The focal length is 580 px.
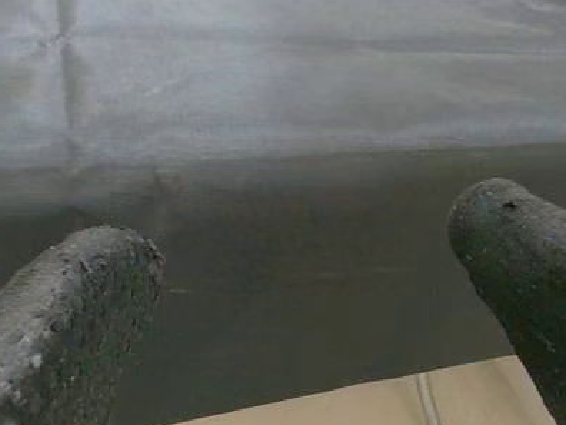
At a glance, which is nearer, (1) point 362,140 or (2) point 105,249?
(2) point 105,249

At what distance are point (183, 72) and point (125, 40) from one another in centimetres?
2.9

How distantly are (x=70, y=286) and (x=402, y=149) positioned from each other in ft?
0.442

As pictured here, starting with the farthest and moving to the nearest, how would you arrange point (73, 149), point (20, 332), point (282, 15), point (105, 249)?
point (282, 15) > point (73, 149) > point (105, 249) > point (20, 332)

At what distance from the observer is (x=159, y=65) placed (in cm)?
20.3

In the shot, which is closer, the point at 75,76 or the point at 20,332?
the point at 20,332

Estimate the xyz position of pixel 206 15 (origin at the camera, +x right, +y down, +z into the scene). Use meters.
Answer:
(-0.032, -0.083, 0.239)

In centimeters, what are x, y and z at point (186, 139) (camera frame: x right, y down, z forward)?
(-2.9, -2.2, 17.4)

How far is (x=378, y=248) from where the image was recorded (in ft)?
0.632

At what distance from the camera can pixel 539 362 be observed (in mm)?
81

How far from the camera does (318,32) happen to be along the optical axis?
0.245m

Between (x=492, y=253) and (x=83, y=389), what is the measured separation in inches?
2.47

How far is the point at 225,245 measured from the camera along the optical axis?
0.174 meters

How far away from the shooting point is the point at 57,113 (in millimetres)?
172

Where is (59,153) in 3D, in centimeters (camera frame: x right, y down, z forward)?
(-6.2, -1.6, 16.0)

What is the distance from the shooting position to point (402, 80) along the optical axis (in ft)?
0.731

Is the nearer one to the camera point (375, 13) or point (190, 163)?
point (190, 163)

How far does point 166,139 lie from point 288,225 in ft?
0.147

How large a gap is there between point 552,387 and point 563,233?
21 mm

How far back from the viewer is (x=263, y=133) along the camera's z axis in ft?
0.596

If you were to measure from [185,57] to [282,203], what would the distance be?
74mm

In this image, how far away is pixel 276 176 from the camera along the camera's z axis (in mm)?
173

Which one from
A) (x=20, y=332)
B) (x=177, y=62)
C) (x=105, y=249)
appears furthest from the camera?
(x=177, y=62)
